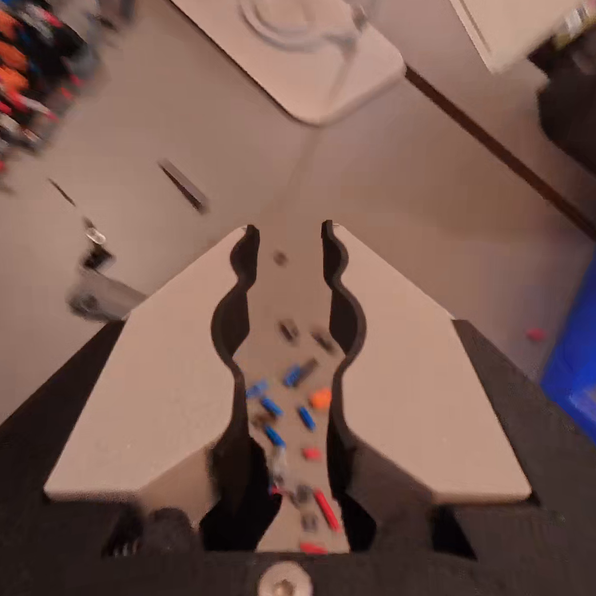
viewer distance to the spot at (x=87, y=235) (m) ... 0.305
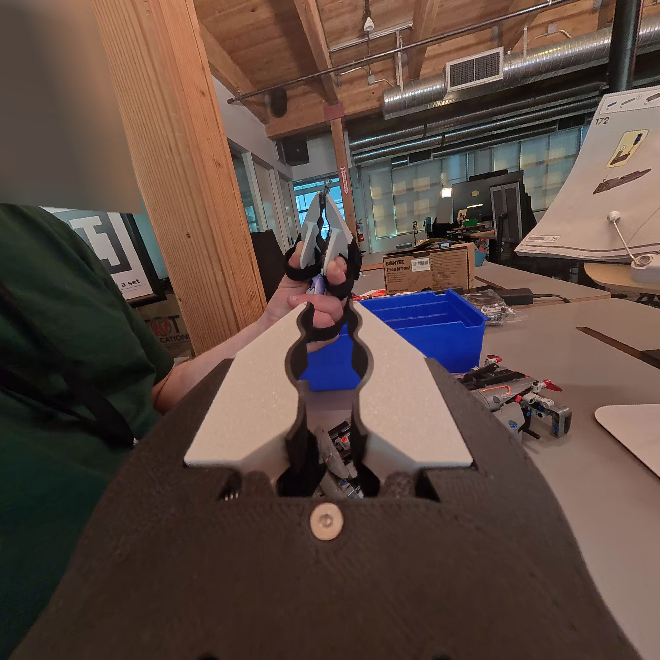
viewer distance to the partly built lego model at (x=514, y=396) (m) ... 0.300
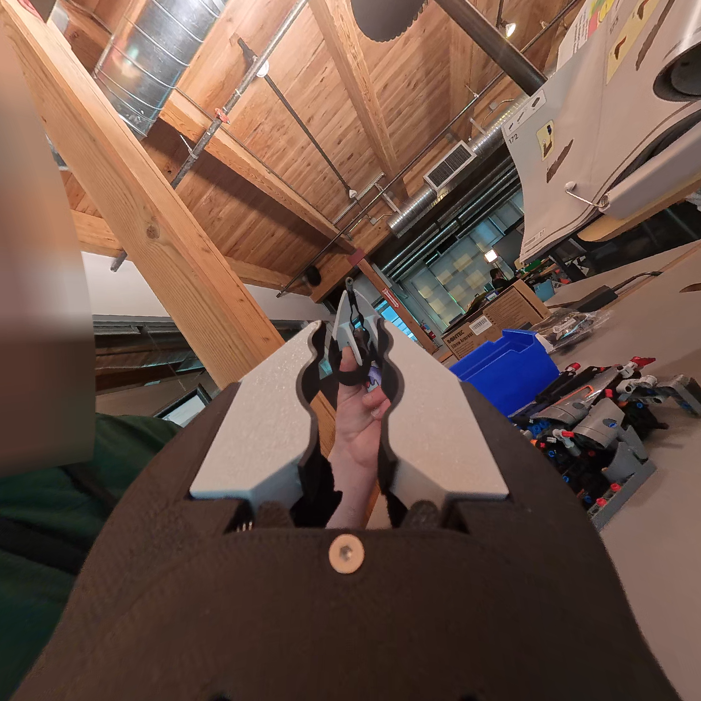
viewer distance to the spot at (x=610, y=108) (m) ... 0.256
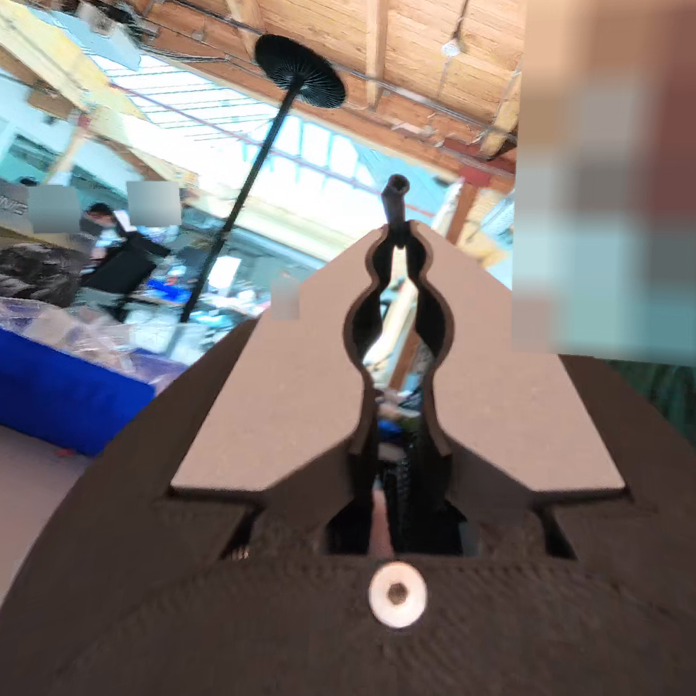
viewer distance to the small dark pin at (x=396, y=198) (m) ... 0.120
